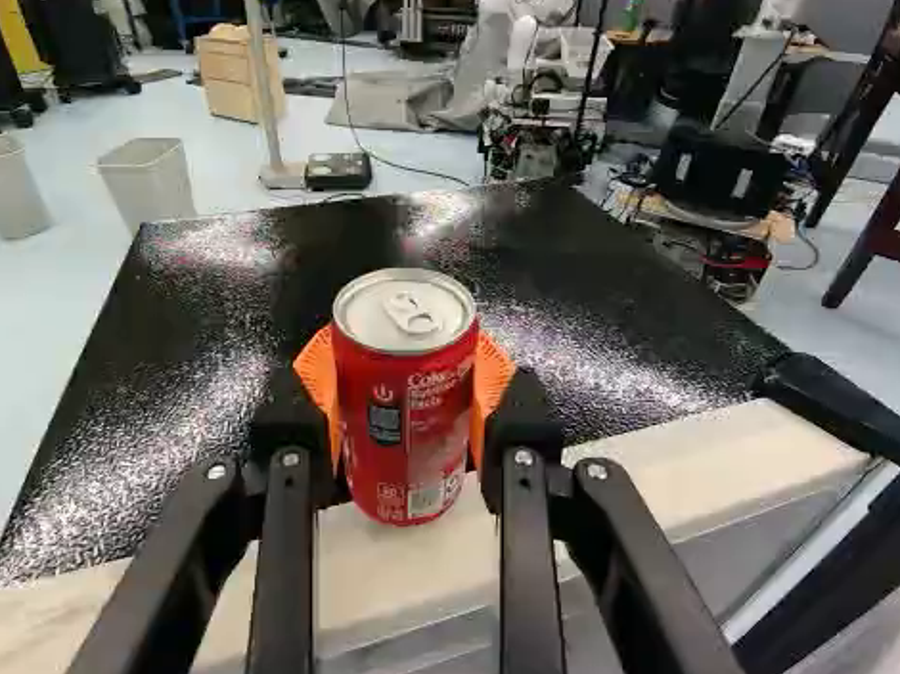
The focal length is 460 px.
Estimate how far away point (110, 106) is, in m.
3.826
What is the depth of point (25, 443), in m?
1.134
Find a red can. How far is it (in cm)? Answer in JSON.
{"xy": [403, 320], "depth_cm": 16.9}
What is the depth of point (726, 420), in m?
0.261
